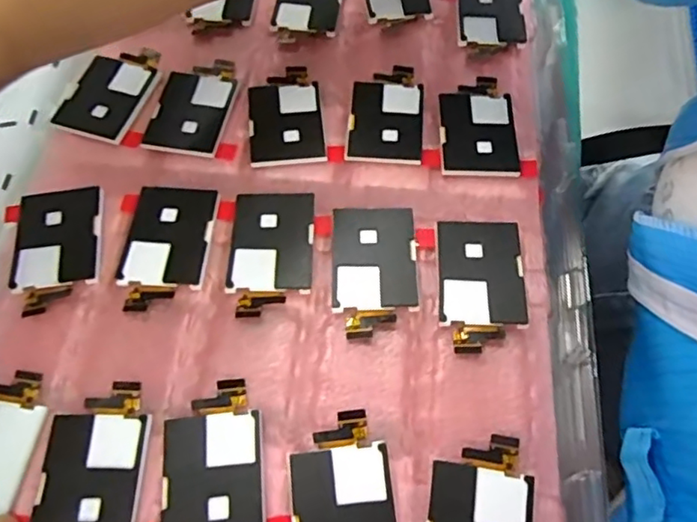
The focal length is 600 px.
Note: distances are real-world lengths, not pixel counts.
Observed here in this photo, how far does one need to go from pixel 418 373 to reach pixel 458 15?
0.643ft

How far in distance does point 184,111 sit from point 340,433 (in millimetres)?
169

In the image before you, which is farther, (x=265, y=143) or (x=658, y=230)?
(x=265, y=143)

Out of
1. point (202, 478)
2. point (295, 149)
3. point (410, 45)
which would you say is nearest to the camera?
point (202, 478)

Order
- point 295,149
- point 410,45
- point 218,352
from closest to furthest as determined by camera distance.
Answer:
point 218,352 < point 295,149 < point 410,45

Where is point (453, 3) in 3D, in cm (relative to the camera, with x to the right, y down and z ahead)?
(5.8, -14.2, 33.1)

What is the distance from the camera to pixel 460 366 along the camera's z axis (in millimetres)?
234

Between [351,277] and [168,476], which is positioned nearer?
[168,476]

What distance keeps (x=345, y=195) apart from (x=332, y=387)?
9.1 cm

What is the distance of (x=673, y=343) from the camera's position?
8.86 inches

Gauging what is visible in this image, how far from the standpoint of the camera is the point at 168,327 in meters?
0.241

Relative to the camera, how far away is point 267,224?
10.18 inches

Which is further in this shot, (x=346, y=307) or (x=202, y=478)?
(x=346, y=307)

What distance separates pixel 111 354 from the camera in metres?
0.235

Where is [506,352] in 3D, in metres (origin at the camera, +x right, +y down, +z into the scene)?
(0.062, 0.036, 0.235)

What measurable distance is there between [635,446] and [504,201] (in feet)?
0.381

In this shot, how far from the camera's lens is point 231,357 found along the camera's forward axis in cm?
23.5

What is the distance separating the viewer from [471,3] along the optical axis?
1.060 ft

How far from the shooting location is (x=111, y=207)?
0.879 ft

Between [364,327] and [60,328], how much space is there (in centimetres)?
12.1

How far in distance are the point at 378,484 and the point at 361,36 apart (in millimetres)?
225

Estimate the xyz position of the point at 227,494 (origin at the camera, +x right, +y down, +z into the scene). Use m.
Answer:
(-0.042, 0.081, 0.208)

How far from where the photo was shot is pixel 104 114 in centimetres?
28.8
